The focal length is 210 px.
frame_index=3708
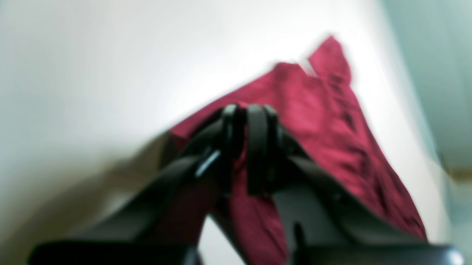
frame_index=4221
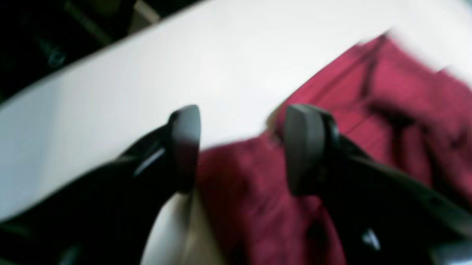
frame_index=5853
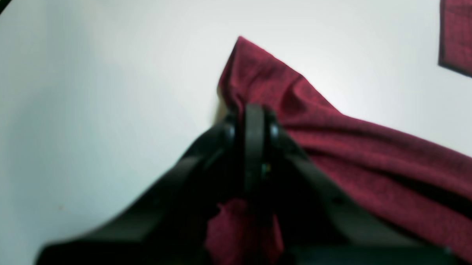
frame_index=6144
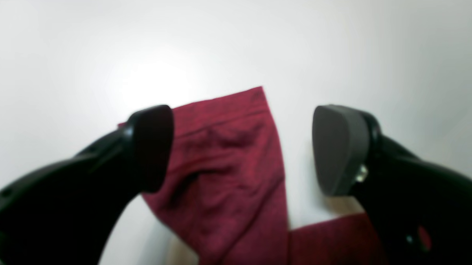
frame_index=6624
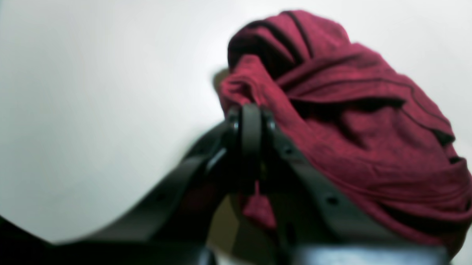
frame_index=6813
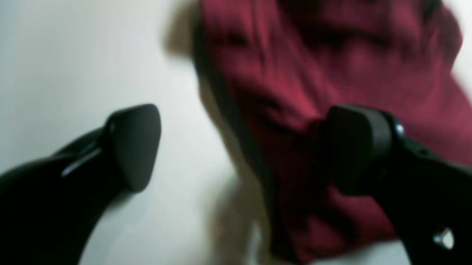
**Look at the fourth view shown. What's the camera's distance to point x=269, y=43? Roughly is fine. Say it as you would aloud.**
six inches

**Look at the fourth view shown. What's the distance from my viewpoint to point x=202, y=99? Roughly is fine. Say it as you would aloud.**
six inches

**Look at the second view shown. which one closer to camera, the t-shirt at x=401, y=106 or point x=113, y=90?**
point x=113, y=90

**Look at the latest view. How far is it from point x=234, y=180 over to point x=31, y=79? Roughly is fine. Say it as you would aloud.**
five inches

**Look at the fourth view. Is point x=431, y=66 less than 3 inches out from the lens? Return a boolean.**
false

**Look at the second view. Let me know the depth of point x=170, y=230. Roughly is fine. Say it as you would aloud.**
five inches

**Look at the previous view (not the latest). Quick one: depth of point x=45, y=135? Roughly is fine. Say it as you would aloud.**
six inches

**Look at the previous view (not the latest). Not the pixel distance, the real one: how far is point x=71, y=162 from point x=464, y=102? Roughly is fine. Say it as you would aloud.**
seventeen inches

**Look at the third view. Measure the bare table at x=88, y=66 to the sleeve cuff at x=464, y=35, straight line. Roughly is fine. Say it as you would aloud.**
ten inches

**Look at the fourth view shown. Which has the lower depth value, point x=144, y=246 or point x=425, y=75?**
point x=144, y=246

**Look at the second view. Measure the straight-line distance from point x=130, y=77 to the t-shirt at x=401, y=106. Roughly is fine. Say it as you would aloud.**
ten inches

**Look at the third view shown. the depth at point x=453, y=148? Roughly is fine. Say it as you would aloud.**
four inches

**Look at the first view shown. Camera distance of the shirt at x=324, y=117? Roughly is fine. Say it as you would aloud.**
eleven inches

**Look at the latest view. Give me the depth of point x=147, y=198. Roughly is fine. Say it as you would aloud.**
five inches

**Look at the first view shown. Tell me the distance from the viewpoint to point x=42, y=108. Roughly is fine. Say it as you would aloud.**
five inches

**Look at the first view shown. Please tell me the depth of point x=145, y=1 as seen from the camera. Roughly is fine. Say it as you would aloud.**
seven inches

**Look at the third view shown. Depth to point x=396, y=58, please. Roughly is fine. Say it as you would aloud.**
five inches

